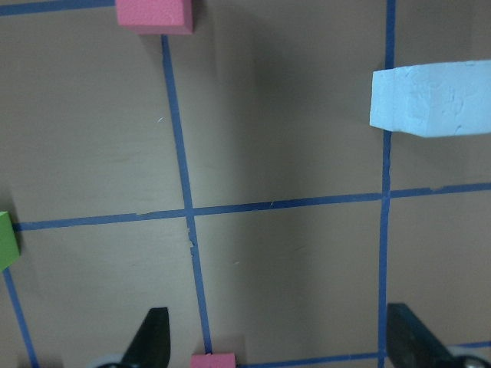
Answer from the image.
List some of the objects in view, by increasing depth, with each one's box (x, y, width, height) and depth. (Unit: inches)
- light blue block: [370, 61, 121, 76], 11.4 in
- pink block: [116, 0, 77, 34], 12.6 in
- green block: [0, 212, 19, 59], 16.6 in

